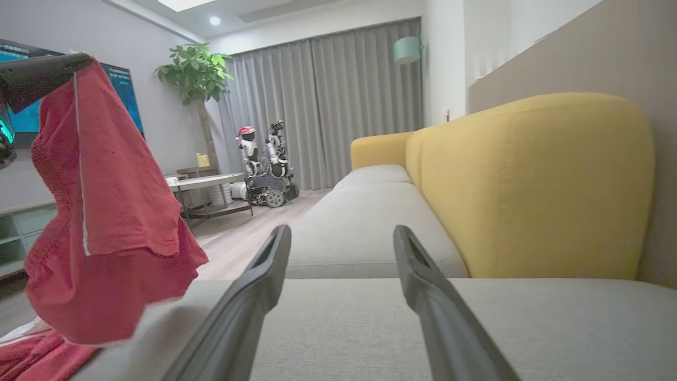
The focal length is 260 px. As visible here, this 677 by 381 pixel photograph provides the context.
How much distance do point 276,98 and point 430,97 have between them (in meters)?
2.158

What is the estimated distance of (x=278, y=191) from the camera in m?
3.055

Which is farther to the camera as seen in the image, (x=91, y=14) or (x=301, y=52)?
(x=301, y=52)

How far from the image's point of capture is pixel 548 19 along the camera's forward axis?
1165 mm

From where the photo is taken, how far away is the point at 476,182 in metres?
0.582

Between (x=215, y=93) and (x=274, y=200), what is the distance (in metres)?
1.557

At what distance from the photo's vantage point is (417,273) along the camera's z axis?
8.2 cm

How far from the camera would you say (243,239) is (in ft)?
6.484

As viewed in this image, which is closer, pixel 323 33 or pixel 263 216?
pixel 263 216

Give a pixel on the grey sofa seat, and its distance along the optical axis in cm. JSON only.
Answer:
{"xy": [338, 317], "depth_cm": 37.4}

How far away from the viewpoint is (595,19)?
0.583 metres

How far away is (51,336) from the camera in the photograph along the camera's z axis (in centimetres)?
33.6

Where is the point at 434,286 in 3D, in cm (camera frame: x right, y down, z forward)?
(2.8, 2.2, 7.6)

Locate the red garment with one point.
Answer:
(106,211)

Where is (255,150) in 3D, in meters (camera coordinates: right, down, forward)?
(-1.207, -0.889, 3.736)

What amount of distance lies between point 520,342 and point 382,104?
3652 millimetres

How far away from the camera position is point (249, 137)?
3678mm

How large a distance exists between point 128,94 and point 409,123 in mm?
3192
